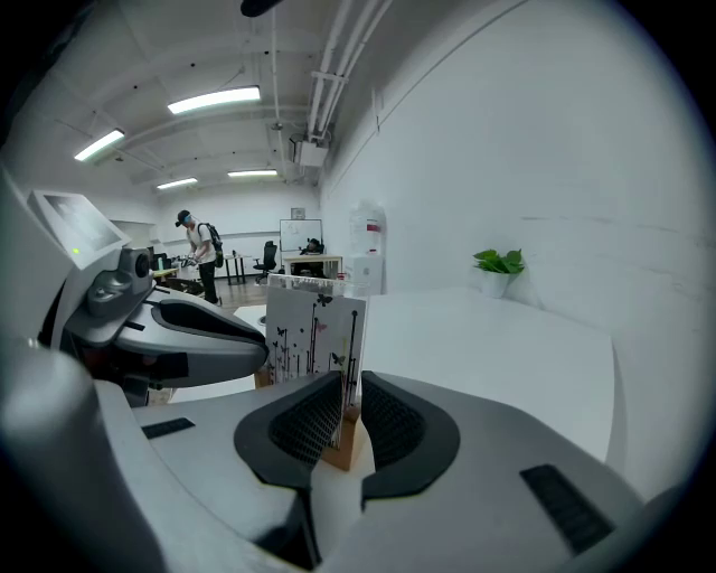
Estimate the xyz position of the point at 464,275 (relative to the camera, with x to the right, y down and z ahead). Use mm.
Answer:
(509, -58, 715)

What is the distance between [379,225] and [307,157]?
2554 mm

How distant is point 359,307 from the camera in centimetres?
10.4

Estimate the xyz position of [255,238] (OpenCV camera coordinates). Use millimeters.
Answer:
(-2829, -1388, 4269)

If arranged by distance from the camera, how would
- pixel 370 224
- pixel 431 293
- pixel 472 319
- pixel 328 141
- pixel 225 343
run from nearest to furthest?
pixel 225 343
pixel 472 319
pixel 431 293
pixel 370 224
pixel 328 141

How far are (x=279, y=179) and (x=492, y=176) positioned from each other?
5122 mm

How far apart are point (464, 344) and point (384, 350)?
15.5cm

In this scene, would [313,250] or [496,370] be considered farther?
[313,250]

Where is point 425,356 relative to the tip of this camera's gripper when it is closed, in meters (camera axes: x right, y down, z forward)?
(0.120, 0.059, 0.148)

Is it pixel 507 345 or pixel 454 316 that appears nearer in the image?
pixel 507 345

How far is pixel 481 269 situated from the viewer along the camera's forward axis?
0.55 m

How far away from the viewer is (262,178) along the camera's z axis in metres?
3.86

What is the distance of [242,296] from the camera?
3.00m

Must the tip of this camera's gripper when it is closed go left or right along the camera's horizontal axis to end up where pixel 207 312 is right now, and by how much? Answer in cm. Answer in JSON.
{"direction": "left", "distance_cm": 13.0}

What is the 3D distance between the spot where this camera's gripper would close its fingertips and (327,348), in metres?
0.02

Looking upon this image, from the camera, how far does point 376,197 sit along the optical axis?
1457mm

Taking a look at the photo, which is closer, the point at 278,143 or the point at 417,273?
the point at 417,273

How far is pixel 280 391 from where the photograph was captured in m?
0.08

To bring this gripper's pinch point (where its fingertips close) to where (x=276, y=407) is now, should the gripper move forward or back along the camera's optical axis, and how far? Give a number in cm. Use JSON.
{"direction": "back", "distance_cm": 4.5}

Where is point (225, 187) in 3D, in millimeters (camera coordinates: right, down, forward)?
(-3675, -2836, 3646)

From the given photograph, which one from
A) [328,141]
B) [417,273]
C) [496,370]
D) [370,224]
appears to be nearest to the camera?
[496,370]

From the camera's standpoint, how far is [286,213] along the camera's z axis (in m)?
4.33

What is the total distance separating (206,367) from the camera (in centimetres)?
9.2

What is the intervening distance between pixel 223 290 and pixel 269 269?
125.5 cm

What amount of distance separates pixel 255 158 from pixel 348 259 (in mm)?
4045

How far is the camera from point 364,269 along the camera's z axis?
1396 mm

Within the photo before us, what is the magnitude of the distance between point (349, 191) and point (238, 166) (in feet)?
11.65
